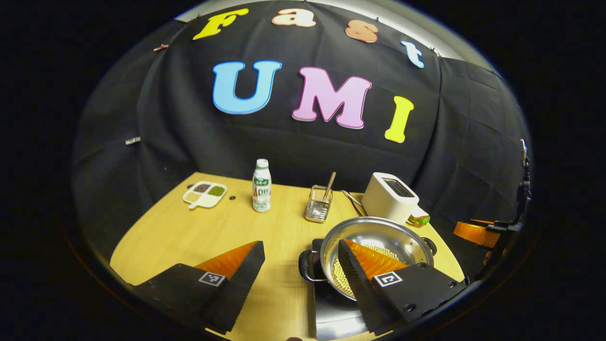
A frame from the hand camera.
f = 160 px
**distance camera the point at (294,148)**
75 centimetres.

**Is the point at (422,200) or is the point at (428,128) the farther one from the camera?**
It's the point at (422,200).

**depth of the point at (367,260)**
9 centimetres or so.

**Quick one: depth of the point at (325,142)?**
The point at (325,142) sits about 75 centimetres away.

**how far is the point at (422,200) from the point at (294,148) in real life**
Around 101 centimetres, point to point.

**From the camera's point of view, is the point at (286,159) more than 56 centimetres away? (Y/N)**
Y

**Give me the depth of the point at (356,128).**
It's about 72 centimetres away.

